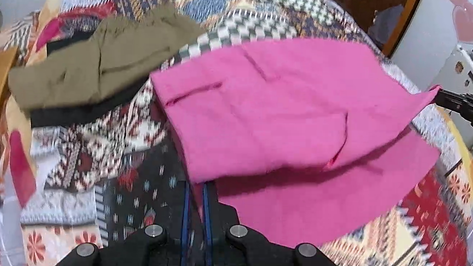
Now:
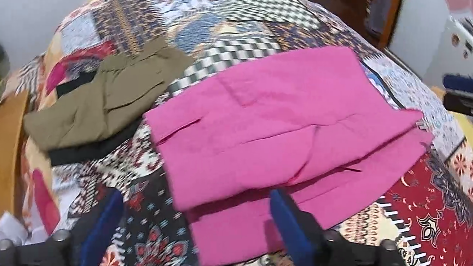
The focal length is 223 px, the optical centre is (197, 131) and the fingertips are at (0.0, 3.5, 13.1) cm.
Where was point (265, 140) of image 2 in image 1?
[292, 117]
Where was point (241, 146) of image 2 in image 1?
[268, 120]
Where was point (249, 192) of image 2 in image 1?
[278, 173]
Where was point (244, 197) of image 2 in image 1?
[267, 181]
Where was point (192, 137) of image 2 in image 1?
[210, 103]
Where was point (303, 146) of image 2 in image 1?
[336, 129]
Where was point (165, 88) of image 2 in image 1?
[171, 54]
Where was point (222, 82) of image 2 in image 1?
[242, 52]
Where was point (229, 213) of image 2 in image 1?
[250, 199]
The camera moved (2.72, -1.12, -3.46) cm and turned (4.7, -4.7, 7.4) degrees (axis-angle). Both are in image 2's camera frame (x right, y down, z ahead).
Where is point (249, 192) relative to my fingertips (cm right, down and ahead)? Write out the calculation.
Same point in image 1: (278, 173)
Lens distortion: small
Without the rotation = (278, 173) rotated by (-4.7, 4.7, -7.4) degrees = (307, 181)
Disparity in x = 307 - 249 = 58 px
Pixels from centre = 307 - 197 = 110 px
Depth = (focal length * move right - pixels from centre * move ahead) / disparity = (223 * 2.72 - 110 * (-3.46)) / 58 = (606.56 - (-380.6)) / 58 = 987.16 / 58 = 17.0 cm
Right of the camera ~ 4.2 cm
Down from the camera ~ 4.8 cm
From the fingertips = (right, down, depth) - fingertips = (4.2, 4.8, 17.0) - (0.0, 3.5, 13.1) = (4.2, 1.3, 3.9) cm
Between the fingers? no
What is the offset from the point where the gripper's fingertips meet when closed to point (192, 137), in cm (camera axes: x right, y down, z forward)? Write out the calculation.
Same point in image 1: (210, 103)
Lens distortion: small
Without the rotation = (210, 103) rotated by (-4.7, 4.7, -7.4) degrees = (226, 119)
Disparity in x = 226 - 192 = 34 px
Pixels from centre = 226 - 197 = 29 px
Depth = (focal length * move right - pixels from centre * move ahead) / disparity = (223 * 2.72 - 29 * (-3.46)) / 34 = (606.56 - (-100.34)) / 34 = 706.9 / 34 = 20.8 cm
Right of the camera = (x - centre x) * depth / focal length = (192 - 197) * 20.8 / 223 = -0.5 cm
Down from the camera = (y - centre y) * depth / focal length = (137 - 131) * 20.8 / 223 = 0.6 cm
From the fingertips = (right, down, depth) - fingertips = (-0.5, 0.6, 20.8) - (0.0, 3.5, 13.1) = (-0.5, -2.9, 7.7) cm
Between the fingers? no
